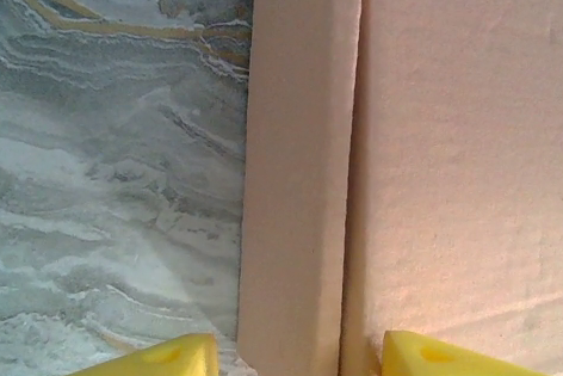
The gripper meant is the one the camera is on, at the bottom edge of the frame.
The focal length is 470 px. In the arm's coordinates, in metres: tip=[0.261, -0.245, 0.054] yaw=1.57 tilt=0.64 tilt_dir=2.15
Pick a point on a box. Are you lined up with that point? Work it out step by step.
Box: pixel (456, 172)
Spot straight below the gripper: (291, 353)
Offset right in the image: about 0.036 m
Offset up in the image: about 0.036 m
Image right, in the arm's axes = (cos(yaw), sin(yaw)) = (cos(1.57), sin(1.57)) = (0.001, 1.000)
Image up, in the arm's axes = (-sin(yaw), cos(yaw)) = (-1.000, 0.001)
Move = offset right * image right + offset up * image up = 0.036 * (0.001, 1.000) + 0.036 * (-1.000, 0.001) = (-0.036, 0.036) m
New position = tip + move = (0.261, -0.245) + (-0.036, 0.036) = (0.225, -0.209) m
Distance to move = sqrt((-0.036)^2 + 0.036^2) = 0.051 m
Lined up (within 0.02 m)? 0.051 >= 0.02, so no
